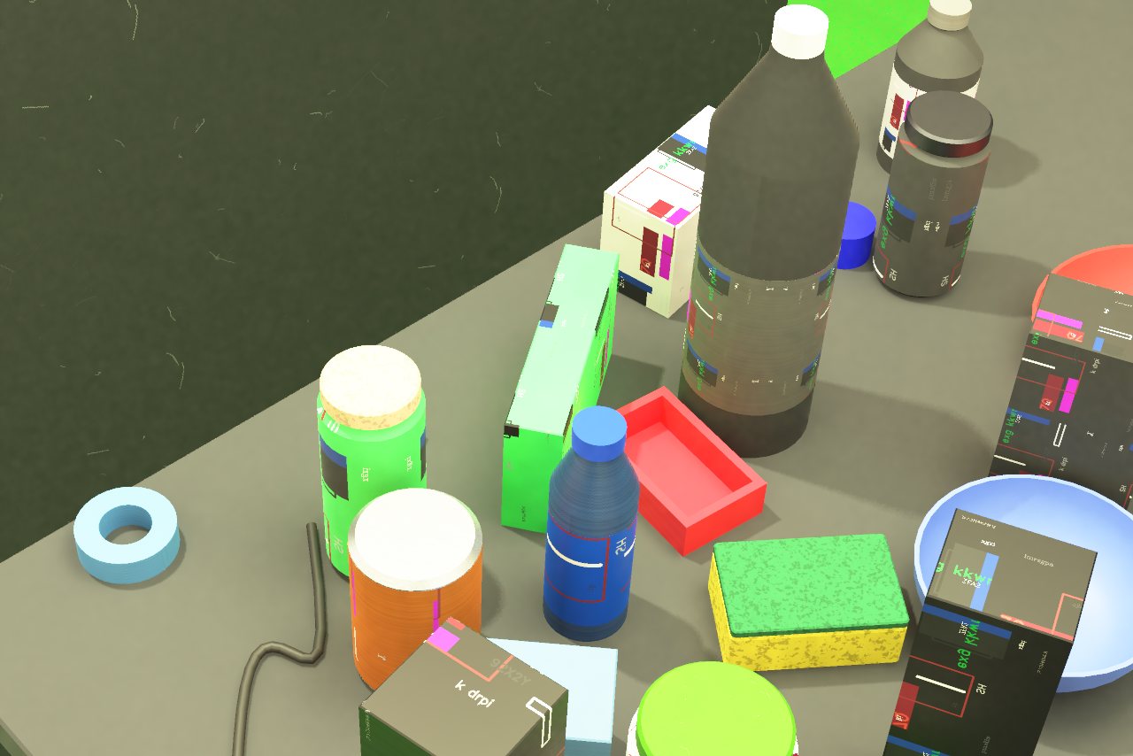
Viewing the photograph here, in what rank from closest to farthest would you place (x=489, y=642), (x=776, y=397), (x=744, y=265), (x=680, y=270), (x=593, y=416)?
1. (x=489, y=642)
2. (x=593, y=416)
3. (x=744, y=265)
4. (x=776, y=397)
5. (x=680, y=270)

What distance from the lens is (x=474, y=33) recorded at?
5.693ft

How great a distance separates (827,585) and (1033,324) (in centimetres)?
19.5

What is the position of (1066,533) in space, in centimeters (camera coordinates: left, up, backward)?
(-30.8, -9.6, -122.5)

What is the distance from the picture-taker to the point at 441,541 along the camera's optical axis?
42.75 inches

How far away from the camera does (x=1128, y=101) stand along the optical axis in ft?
5.197

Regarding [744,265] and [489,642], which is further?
[744,265]

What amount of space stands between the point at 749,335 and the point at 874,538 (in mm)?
144

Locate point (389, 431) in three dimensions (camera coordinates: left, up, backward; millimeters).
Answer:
(99, -30, -1111)

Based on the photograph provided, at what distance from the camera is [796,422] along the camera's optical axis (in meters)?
1.285

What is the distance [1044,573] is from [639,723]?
0.219 m

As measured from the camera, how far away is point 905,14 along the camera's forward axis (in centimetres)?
315.8

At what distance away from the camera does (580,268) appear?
4.188 ft

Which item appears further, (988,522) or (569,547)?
(569,547)

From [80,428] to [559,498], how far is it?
684mm

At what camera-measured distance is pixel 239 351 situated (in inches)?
68.91

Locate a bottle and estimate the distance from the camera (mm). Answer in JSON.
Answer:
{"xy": [591, 529], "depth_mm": 1107}

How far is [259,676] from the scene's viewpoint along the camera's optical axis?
1.151 metres
